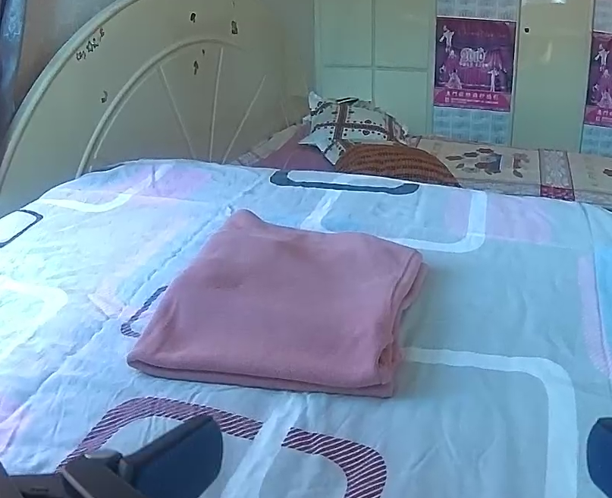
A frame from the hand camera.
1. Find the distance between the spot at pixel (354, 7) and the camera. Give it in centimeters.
263.0 cm
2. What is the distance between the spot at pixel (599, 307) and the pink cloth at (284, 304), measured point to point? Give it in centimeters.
34.8 cm
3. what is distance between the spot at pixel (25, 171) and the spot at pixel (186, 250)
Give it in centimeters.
62.3 cm
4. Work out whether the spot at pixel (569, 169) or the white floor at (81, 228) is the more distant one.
no white floor in view
